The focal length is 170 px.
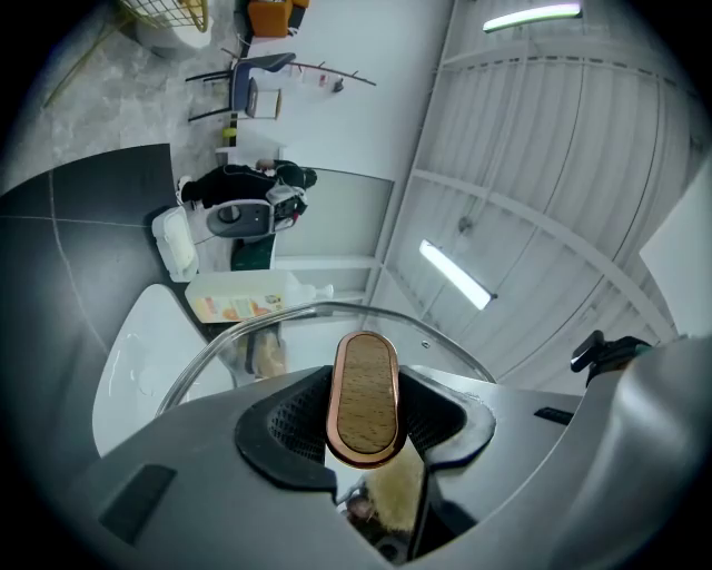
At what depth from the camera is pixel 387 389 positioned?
80mm

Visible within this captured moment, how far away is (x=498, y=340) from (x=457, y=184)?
76.18 inches

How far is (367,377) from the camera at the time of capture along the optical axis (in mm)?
85

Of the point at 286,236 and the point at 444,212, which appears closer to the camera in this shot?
the point at 444,212

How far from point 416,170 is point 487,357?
9.594 ft

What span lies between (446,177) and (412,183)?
784 millimetres

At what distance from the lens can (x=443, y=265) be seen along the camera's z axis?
6.283ft

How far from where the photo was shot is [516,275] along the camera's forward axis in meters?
1.37

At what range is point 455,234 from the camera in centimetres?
209.6

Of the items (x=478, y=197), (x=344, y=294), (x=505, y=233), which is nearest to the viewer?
(x=505, y=233)

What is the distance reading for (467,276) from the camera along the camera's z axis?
1609 millimetres

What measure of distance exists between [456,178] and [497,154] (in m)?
0.66

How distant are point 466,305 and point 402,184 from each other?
2.33m

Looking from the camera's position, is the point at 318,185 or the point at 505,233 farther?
the point at 318,185

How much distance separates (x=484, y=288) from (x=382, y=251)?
239.6 cm

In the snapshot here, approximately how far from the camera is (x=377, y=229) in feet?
10.98

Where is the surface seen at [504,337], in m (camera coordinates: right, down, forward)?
(1.577, 0.606, 1.491)

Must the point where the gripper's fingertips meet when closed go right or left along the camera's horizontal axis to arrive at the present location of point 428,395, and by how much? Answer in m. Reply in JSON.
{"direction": "right", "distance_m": 0.023}

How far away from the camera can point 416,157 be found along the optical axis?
2.32 m

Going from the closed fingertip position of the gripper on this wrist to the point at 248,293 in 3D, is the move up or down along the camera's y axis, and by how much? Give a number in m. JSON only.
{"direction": "up", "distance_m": 0.034}

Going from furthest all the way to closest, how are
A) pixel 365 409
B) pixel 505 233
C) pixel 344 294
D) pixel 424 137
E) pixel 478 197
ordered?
pixel 344 294
pixel 424 137
pixel 478 197
pixel 505 233
pixel 365 409

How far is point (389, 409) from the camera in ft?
0.23

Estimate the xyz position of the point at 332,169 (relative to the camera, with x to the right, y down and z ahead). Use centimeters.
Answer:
(-45.5, -174.4, 229.0)

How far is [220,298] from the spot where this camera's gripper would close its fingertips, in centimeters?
31.9

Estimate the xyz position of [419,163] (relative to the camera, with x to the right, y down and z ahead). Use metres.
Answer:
(0.966, -1.996, 2.377)

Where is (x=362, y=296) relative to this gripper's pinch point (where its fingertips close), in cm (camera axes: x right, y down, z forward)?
(0.3, 28.6, 409.9)
